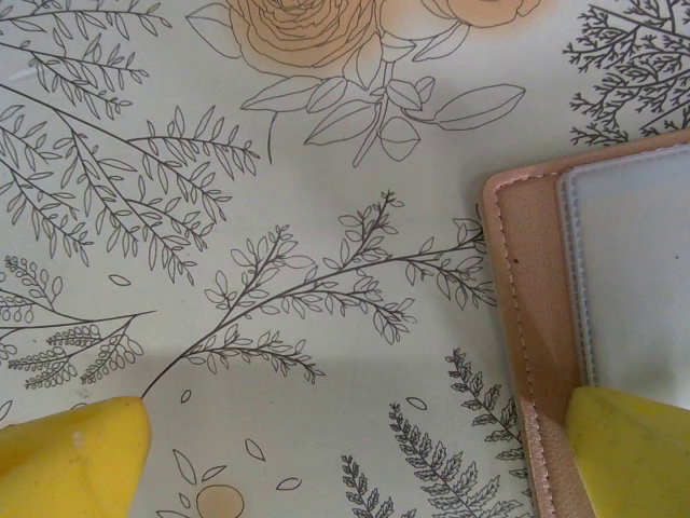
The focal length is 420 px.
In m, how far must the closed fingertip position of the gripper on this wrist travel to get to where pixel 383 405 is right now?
0.011

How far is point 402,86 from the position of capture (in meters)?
0.095

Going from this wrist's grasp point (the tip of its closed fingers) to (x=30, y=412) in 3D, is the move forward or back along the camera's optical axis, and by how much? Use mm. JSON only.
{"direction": "forward", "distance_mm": 18}

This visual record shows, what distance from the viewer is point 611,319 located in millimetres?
93

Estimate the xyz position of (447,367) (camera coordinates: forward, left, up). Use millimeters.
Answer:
(100, -24, -26)

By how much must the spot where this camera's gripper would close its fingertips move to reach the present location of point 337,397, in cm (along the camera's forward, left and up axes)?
(0.9, 0.4, 0.1)

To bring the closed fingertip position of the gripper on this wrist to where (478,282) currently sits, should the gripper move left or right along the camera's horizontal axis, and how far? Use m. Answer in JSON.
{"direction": "right", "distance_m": 0.028}

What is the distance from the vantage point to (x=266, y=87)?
0.098 m

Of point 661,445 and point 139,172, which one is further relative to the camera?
point 139,172

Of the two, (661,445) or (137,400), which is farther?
(137,400)

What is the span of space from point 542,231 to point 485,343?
0.094 ft

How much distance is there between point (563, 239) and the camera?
93mm

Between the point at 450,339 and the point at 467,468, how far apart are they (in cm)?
3.2

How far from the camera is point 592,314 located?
94 millimetres

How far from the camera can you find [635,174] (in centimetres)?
9.0

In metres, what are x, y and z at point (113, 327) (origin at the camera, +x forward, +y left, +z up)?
(0.107, 0.060, -0.017)

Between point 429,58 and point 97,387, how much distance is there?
0.381ft

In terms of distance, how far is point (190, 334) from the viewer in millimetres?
105

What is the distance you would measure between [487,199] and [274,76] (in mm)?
57

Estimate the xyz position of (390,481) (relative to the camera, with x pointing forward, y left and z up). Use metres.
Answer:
(0.103, -0.010, -0.055)

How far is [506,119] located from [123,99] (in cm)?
9.1

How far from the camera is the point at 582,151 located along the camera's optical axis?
93 mm

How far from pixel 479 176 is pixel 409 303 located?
33mm

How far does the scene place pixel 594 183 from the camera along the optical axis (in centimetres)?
9.1

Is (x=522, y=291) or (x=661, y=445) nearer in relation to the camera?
(x=661, y=445)
